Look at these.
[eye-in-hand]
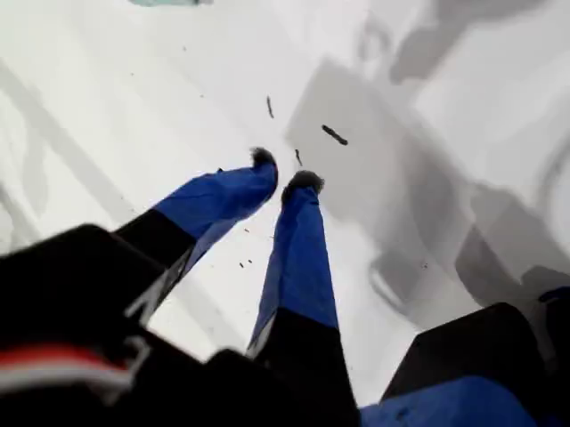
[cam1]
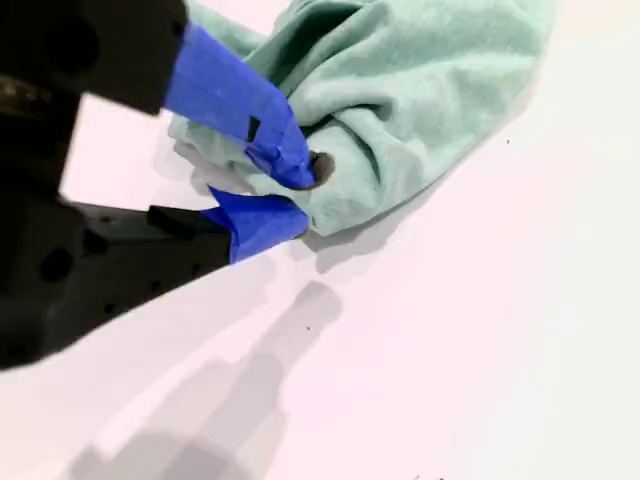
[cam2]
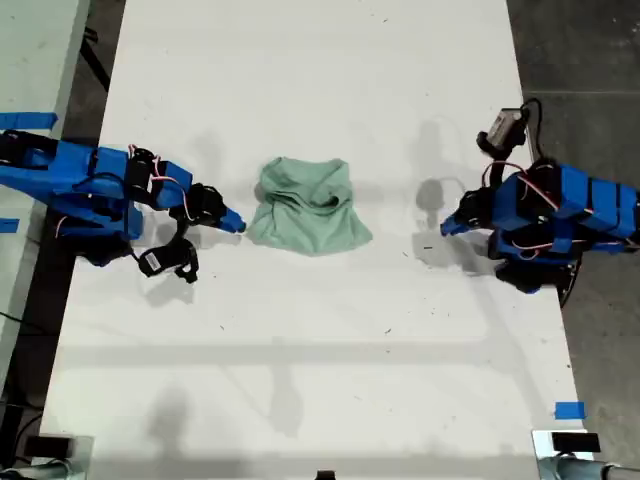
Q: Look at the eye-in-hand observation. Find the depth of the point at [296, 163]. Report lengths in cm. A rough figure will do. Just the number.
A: 25
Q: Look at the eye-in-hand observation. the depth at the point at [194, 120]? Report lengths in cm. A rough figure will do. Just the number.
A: 28
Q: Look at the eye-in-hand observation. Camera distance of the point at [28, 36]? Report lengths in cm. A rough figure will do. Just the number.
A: 35
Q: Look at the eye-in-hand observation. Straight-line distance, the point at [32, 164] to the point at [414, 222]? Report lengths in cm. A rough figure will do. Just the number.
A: 36
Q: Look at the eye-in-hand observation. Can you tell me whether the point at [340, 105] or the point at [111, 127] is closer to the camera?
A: point at [340, 105]
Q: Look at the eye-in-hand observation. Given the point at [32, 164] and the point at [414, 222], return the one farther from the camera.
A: point at [32, 164]
